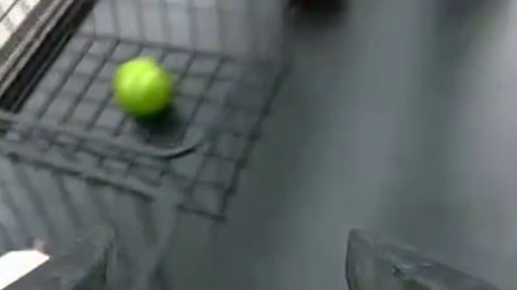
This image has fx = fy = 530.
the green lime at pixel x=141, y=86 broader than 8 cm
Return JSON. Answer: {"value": false}
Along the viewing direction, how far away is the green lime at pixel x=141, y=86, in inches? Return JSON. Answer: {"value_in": 16.6}
